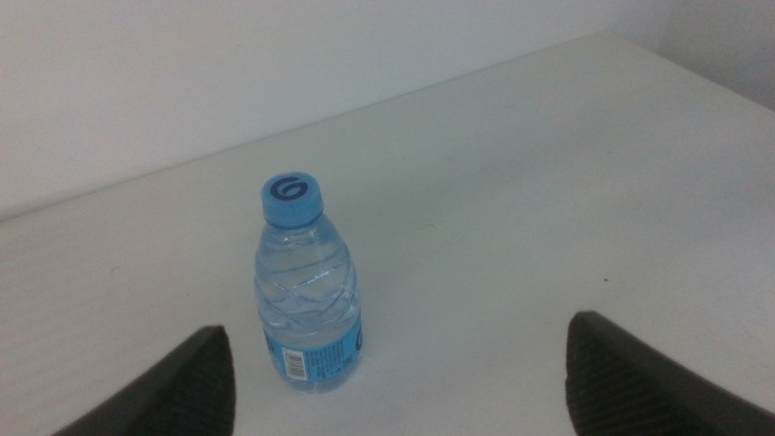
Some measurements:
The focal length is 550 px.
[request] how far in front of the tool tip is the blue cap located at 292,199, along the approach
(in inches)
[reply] ~7in
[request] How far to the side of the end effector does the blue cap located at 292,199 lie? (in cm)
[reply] left by 5cm
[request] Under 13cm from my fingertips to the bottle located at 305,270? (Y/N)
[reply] N
